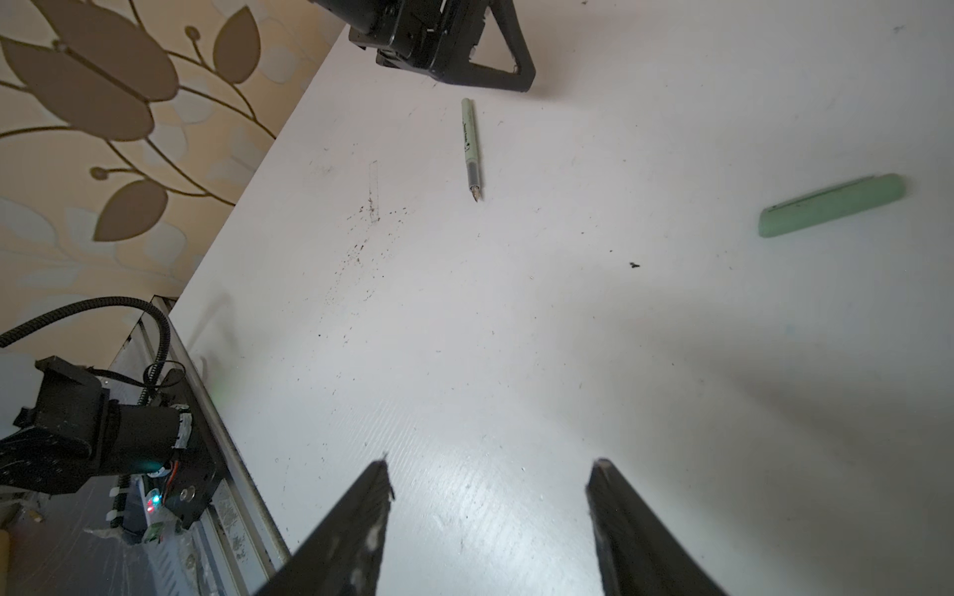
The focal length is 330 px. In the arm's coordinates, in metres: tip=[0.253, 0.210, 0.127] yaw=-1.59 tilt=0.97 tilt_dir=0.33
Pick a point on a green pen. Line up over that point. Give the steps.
Green pen: pixel (465, 102)
Going straight down, the gripper lands at: (579, 467)
Gap right in the image ~ -0.081 m
Gap up in the image ~ 0.318 m
Image right, in the arm's axes = (cos(yaw), sin(yaw)) = (cos(-1.59), sin(-1.59)) = (-0.019, -1.000)
Image up, in the arm's axes = (-sin(yaw), cos(yaw)) = (1.000, -0.019)
Move = gap right * image right + gap up * image up = -0.081 * (-0.019, -1.000) + 0.318 * (1.000, -0.019) = (0.320, 0.075) m
New position = tip + move = (0.253, 0.210) + (0.320, 0.075) = (0.573, 0.285) m
Length of the move = sqrt(0.320**2 + 0.075**2) = 0.329 m
Lined up before moving (within 0.02 m)? 0.329 >= 0.02, so no
